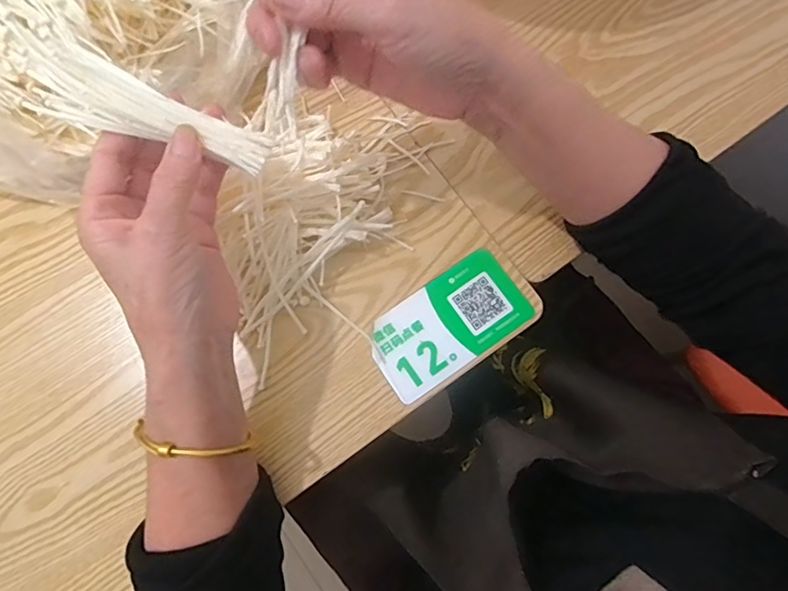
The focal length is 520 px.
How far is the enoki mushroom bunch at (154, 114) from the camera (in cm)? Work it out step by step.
Edges: (29, 65), (268, 156)
Real size ≈ 13.3 cm
Size in the image = √((268 - 29)² + (156 - 65)²) = 256 px
Distance = focal length × real size / size in the image = 520 × 13.3 / 256 = 27.0 cm
